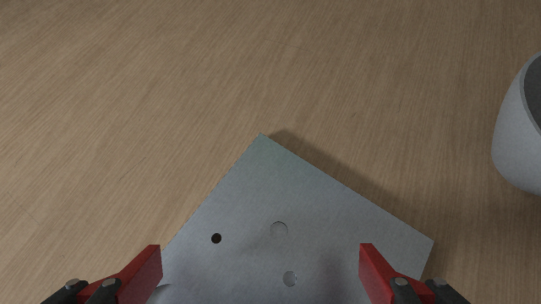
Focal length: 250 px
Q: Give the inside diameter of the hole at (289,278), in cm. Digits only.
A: 0.9
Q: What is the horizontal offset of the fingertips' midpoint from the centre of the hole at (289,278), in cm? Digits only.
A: 2.1
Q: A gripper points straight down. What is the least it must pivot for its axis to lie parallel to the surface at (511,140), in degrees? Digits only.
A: 25
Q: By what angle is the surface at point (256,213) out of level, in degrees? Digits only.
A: 0
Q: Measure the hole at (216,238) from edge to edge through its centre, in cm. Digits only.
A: 0.7
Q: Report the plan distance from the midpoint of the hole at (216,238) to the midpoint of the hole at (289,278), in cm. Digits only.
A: 5.3
